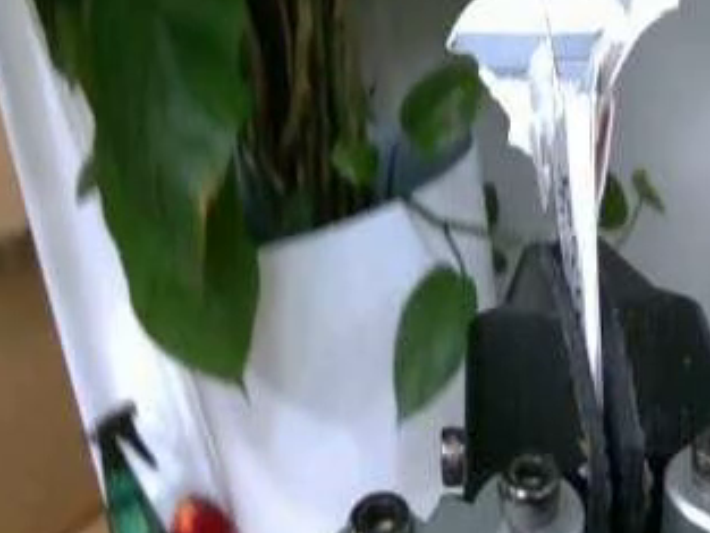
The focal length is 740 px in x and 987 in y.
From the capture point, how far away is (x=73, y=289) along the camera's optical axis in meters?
1.092

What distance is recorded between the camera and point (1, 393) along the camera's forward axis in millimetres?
1207

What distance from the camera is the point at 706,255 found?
885 mm

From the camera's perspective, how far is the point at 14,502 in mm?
1232

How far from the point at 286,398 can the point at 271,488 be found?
93 millimetres

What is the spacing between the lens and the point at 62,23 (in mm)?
654

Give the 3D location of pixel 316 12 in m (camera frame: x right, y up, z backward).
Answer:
(-0.035, 0.189, -0.753)

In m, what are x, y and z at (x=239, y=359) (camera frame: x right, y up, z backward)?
(-0.088, -0.056, -0.612)

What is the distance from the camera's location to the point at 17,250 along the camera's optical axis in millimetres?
1196

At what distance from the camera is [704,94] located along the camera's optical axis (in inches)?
32.83

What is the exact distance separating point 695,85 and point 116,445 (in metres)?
0.815

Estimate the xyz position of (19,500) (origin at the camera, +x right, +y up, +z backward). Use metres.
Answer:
(-0.506, -0.271, -1.236)

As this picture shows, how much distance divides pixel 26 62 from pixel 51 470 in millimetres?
494

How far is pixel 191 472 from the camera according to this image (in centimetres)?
112.7

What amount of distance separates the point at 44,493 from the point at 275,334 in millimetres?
711

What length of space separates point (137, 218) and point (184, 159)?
0.383ft

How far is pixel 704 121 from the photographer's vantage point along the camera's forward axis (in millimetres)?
843

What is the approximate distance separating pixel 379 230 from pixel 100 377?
58.1 centimetres
